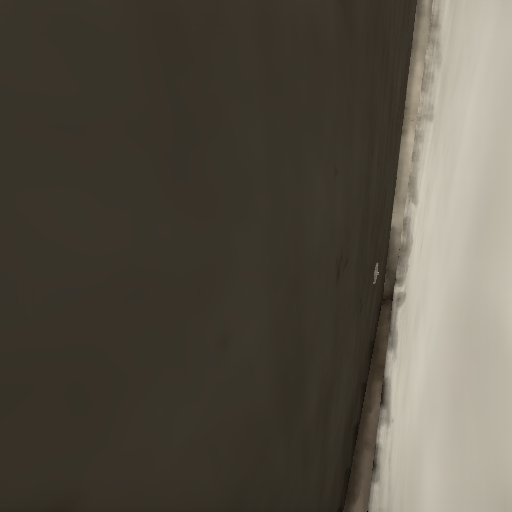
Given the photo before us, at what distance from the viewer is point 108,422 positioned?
82 mm

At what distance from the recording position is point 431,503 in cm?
7.2

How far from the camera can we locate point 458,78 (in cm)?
12.5

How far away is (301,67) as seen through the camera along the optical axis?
182 mm

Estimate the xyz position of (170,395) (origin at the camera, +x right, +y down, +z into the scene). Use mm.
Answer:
(-40, 65, 105)

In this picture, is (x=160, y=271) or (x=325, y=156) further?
(x=325, y=156)

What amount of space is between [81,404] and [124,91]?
10.4cm

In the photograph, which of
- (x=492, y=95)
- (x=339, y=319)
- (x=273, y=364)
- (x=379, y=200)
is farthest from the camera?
(x=379, y=200)

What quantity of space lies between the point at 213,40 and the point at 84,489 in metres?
0.186

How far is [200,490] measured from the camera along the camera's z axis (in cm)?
13.2

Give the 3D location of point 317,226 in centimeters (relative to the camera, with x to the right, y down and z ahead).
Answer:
(7.2, -3.5, 26.3)

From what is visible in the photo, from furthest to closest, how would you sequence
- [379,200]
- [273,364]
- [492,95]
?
[379,200]
[273,364]
[492,95]

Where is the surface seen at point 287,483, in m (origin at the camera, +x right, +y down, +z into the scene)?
(0.039, 0.279, 0.276)

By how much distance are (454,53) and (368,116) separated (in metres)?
0.366

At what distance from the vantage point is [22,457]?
0.063m

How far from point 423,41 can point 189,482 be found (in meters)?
2.743

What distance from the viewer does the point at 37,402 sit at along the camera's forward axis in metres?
0.064

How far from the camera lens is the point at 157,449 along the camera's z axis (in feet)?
0.335

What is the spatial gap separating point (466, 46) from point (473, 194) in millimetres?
105

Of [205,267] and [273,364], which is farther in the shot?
[273,364]

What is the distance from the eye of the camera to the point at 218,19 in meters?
0.104

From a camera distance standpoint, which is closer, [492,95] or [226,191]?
[492,95]

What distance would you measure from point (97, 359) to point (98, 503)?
5.6 centimetres
